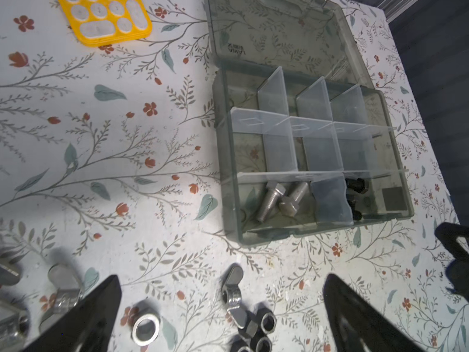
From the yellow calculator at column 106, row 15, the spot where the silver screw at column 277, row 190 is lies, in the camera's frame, 199 mm to the right, 188 mm down and 21 mm forward.
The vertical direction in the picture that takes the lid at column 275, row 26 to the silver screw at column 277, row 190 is down.
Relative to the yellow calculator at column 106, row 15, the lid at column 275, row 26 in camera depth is farther.
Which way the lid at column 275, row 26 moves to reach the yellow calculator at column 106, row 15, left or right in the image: left.
